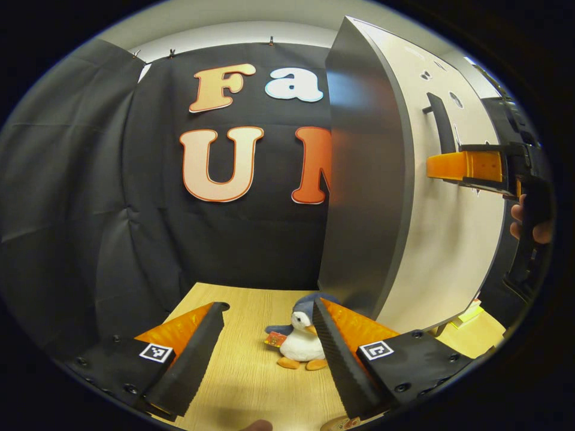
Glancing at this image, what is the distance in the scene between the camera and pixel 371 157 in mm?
290

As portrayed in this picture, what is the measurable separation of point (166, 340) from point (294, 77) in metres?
0.937

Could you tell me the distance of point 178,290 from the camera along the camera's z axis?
0.771m

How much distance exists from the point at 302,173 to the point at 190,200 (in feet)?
1.419

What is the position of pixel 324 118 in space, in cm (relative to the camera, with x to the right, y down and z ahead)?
(14.9, -41.9, 64.4)

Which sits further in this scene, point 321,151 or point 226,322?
point 321,151

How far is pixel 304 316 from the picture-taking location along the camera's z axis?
12.08 inches

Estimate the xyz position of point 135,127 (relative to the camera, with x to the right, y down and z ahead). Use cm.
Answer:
(-60.8, -41.8, 52.5)

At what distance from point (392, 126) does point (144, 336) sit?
13.69 inches

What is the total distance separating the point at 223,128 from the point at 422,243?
2.348 ft

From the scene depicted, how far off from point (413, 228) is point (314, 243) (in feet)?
1.655

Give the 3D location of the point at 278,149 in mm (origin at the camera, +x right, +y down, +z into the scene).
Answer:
(-27, -264, 646)

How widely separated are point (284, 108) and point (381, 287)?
28.12 inches

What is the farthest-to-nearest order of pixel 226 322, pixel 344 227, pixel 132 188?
pixel 132 188 → pixel 226 322 → pixel 344 227

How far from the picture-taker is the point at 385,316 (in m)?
0.240

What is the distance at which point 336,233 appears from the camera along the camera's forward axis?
1.531 feet

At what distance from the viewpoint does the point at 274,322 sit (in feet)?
1.649

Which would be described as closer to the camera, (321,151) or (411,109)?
(411,109)

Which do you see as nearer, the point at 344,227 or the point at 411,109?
the point at 411,109

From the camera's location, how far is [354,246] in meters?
0.349

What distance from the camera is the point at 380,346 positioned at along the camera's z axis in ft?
0.214

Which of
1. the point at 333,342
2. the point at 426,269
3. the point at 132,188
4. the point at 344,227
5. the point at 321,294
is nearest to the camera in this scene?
the point at 333,342

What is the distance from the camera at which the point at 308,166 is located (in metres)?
0.648
